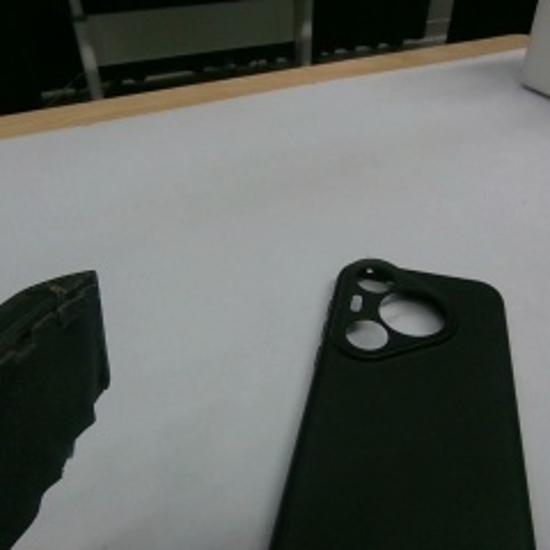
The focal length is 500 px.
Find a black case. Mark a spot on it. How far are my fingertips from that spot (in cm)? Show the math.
Where the fingertips would meet: pixel (346, 284), depth ≈ 11.2 cm
Black case: pixel (413, 422), depth ≈ 17.6 cm
Ahead = object depth - fingertip depth = 17.6 - 11.2 = 6.4 cm
Right of the fingertips ≈ 2.9 cm
Down from the fingertips ≈ 5.0 cm
Straight-line distance = √(ahead² + right² + down²) = √(6.4² + 2.9² + 5.0²) = 8.6 cm
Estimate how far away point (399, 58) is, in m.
0.573
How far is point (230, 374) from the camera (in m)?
0.202
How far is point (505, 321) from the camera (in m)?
0.216
